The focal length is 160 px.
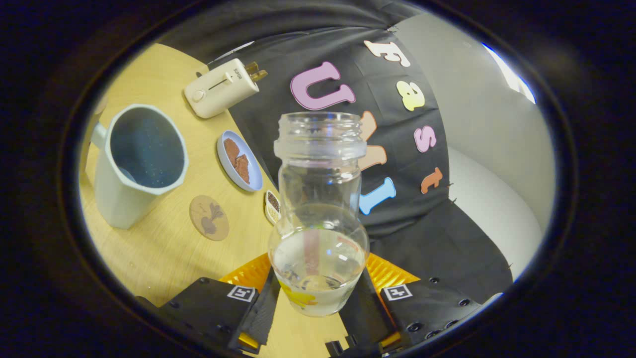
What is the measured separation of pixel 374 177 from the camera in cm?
96.8

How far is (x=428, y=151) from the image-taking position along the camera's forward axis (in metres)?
1.042

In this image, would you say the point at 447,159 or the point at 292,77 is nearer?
the point at 292,77

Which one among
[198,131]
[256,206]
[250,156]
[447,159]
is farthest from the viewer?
[447,159]

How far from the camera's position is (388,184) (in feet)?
3.329

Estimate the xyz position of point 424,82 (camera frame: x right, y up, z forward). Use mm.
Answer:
(823, 949, 843)

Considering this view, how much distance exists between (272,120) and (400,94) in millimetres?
845

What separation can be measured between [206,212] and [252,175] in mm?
248

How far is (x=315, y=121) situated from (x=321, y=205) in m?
0.045

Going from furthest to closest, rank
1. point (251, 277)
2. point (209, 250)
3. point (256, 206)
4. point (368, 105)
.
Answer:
point (368, 105)
point (256, 206)
point (209, 250)
point (251, 277)

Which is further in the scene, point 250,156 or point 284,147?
point 250,156

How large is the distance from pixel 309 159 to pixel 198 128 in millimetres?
365

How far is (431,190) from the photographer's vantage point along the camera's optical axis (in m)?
1.162

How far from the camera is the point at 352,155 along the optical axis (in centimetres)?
7.0

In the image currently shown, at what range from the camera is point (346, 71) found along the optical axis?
0.712m

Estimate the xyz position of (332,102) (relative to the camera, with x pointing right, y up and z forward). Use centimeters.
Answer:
(5.3, 50.6, 76.2)

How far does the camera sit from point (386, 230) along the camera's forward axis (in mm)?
1081

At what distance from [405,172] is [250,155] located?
3.218 feet

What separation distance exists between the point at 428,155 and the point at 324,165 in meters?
1.309

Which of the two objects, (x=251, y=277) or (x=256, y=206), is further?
(x=256, y=206)

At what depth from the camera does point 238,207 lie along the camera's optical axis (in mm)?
293

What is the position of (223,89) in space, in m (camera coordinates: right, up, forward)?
(-0.216, 0.241, 0.246)

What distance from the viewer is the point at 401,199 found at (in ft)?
3.564
